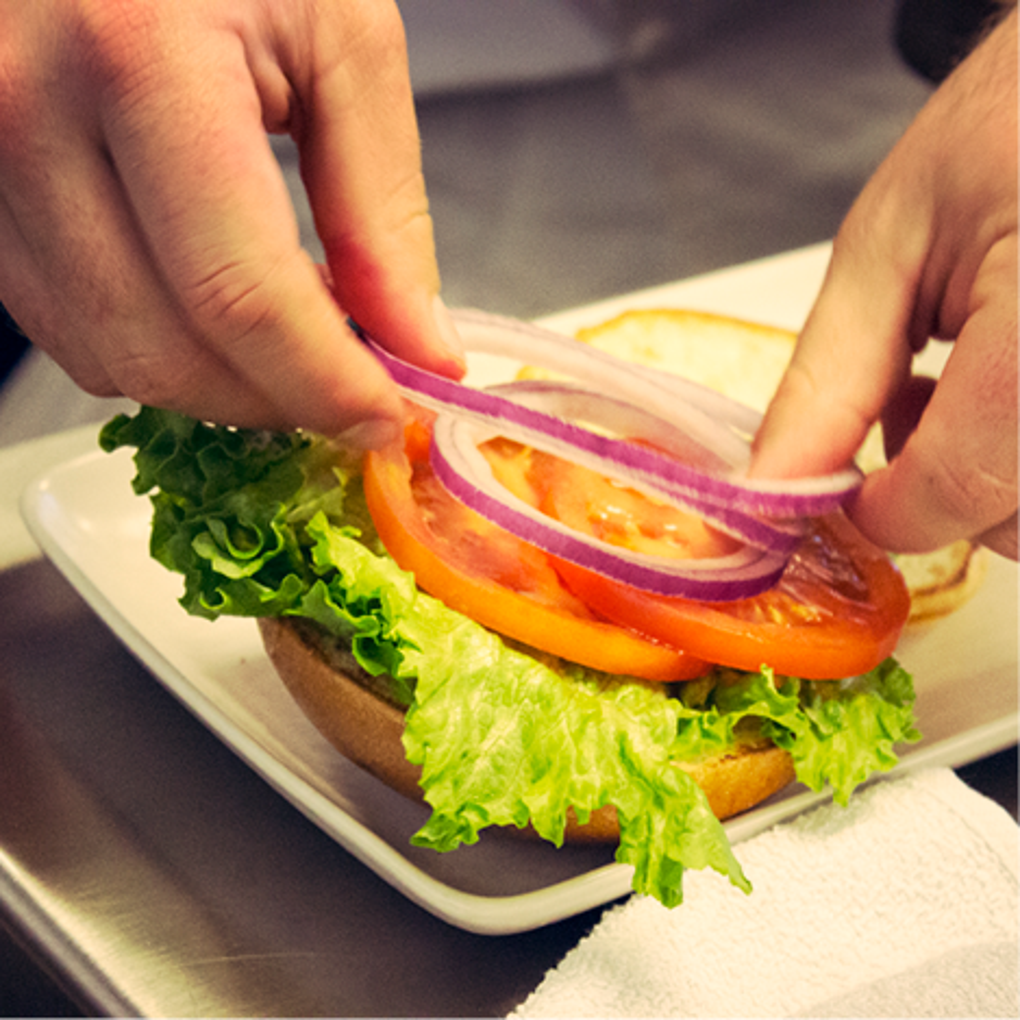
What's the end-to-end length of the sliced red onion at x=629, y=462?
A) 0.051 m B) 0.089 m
B
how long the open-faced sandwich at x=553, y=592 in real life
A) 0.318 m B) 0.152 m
B
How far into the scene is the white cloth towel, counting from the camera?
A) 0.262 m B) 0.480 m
A
